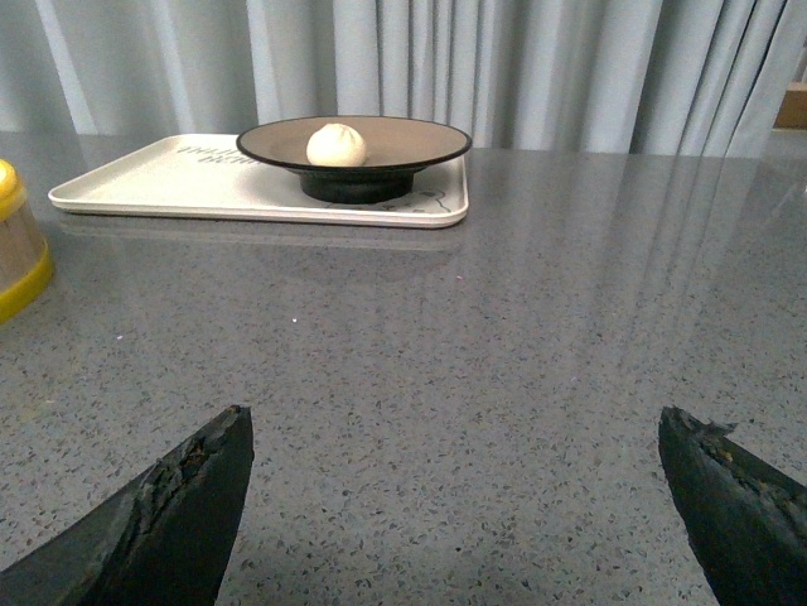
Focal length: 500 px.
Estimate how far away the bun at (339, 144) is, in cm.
46.6
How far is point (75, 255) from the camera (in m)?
0.372
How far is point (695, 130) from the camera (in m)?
0.653
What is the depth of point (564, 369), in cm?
26.3
